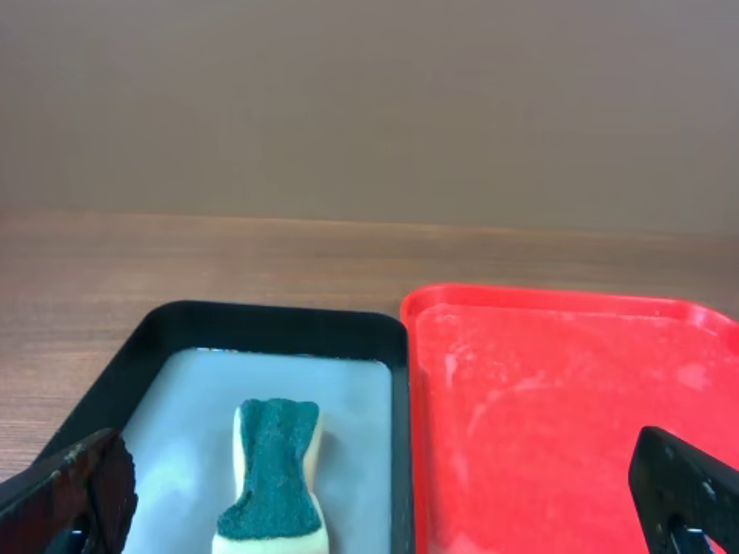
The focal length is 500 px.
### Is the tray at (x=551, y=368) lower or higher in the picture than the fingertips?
higher

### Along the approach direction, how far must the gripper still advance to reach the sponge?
roughly 0.085 m

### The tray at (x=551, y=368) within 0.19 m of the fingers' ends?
no

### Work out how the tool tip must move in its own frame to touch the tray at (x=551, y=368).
0.131 m to the right, 0.159 m down and 0.244 m forward

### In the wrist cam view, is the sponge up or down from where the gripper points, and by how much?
0.131 m down

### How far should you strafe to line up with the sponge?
0.051 m to the left

